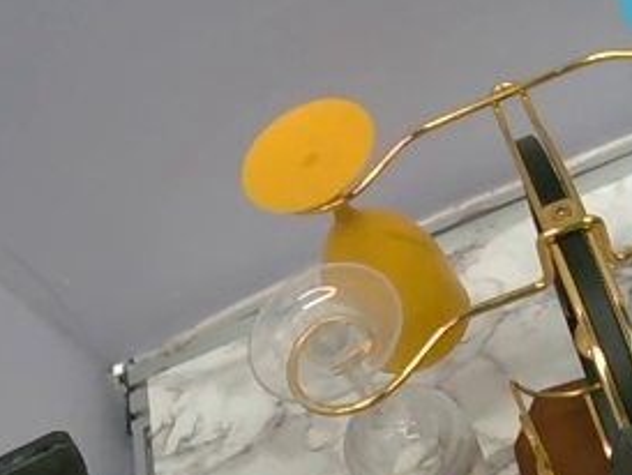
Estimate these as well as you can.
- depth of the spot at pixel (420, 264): 52.7 cm
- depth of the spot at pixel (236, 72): 64.4 cm
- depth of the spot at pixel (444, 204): 76.6 cm
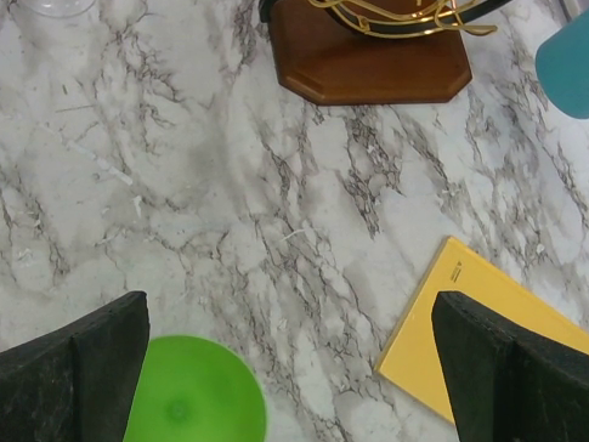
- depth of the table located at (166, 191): 41.3 cm
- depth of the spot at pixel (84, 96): 42.2 cm
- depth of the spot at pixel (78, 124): 41.4 cm
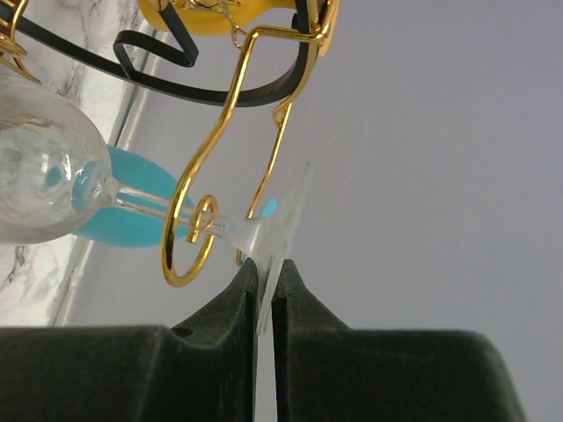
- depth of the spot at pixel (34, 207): 12.8 cm
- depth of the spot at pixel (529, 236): 40.4 cm
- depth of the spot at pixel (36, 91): 13.3 cm
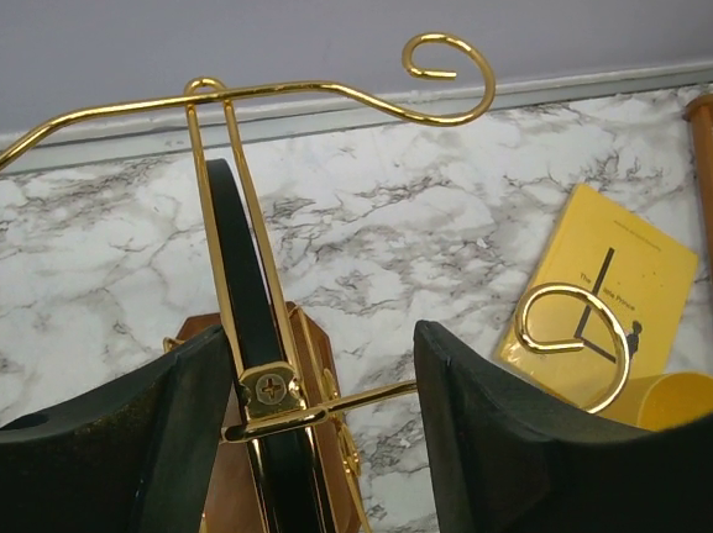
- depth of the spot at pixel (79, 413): 7.7 cm
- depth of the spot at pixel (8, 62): 36.3 cm
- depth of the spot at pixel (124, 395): 8.6 cm
